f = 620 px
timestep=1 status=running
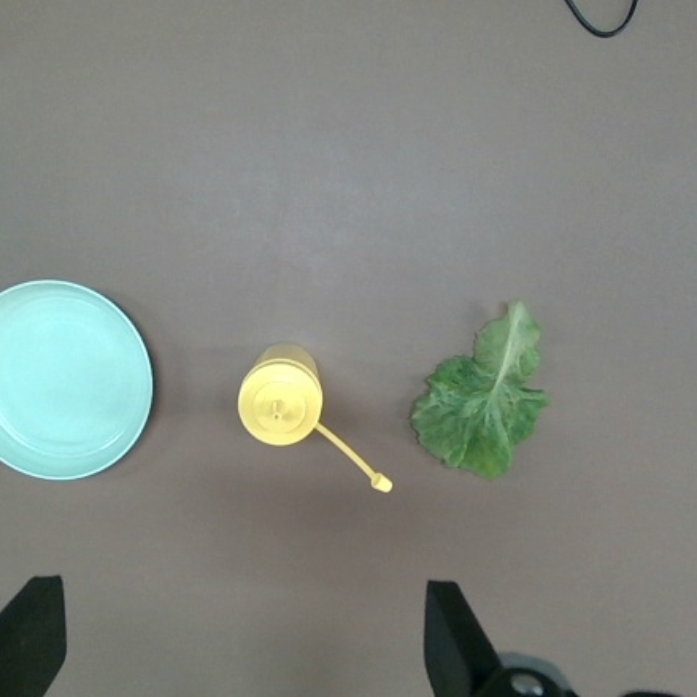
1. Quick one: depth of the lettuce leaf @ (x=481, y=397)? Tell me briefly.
Somewhere near 588 millimeters.
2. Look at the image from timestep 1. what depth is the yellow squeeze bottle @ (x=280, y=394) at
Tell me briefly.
445 millimeters.
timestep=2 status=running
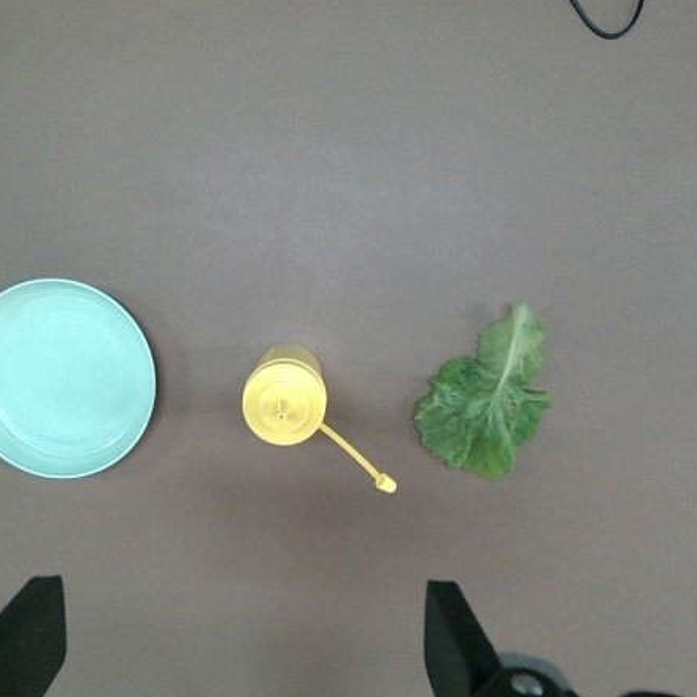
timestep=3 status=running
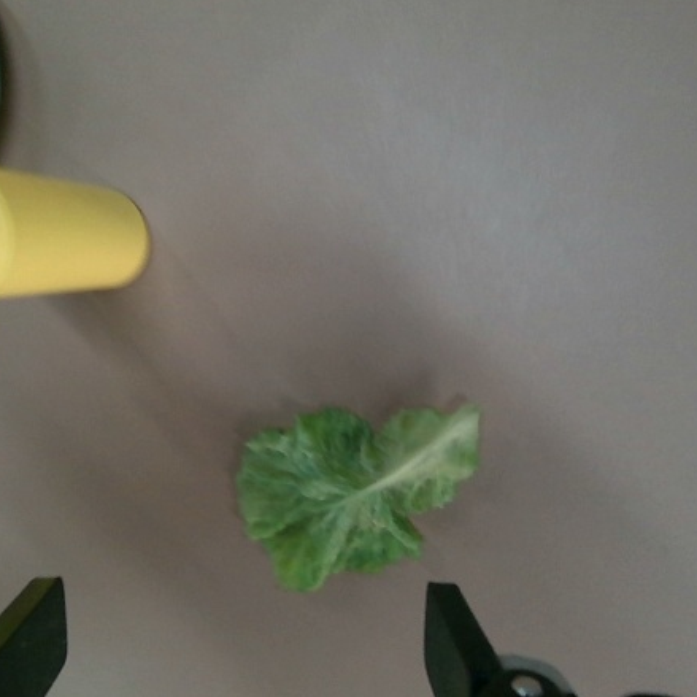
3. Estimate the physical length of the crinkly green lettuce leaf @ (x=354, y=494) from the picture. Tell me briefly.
I make the crinkly green lettuce leaf @ (x=354, y=494) about 158 millimeters.
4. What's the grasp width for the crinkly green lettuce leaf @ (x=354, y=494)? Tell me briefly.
I'd say 106 millimeters.
